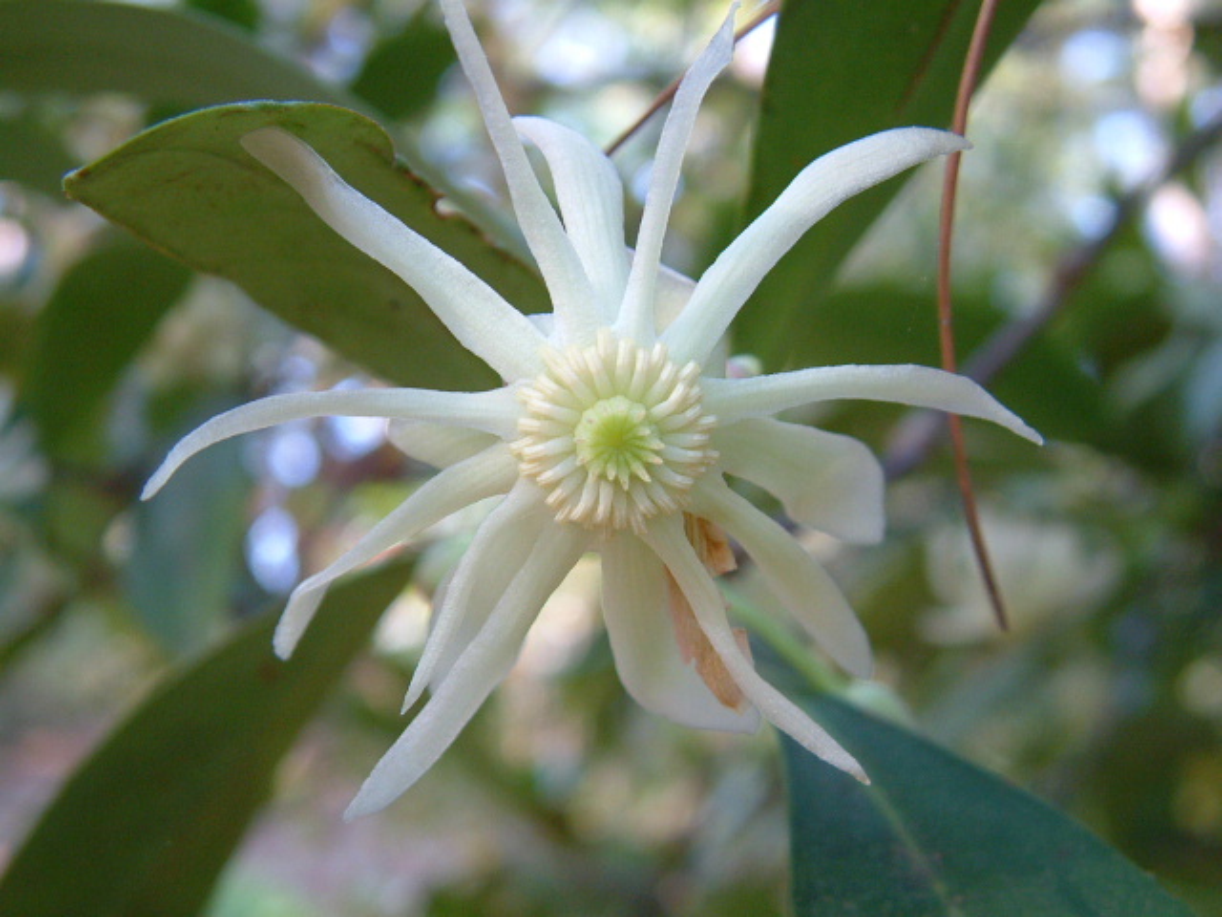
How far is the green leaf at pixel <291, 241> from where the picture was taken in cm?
10.9
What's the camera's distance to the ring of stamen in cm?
9.4
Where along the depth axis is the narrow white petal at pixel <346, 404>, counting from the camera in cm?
9.1
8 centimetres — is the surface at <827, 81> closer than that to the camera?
No
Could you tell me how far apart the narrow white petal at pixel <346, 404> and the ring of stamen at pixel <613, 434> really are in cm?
1.5
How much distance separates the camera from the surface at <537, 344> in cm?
9.7
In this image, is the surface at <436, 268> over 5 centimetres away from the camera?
Yes
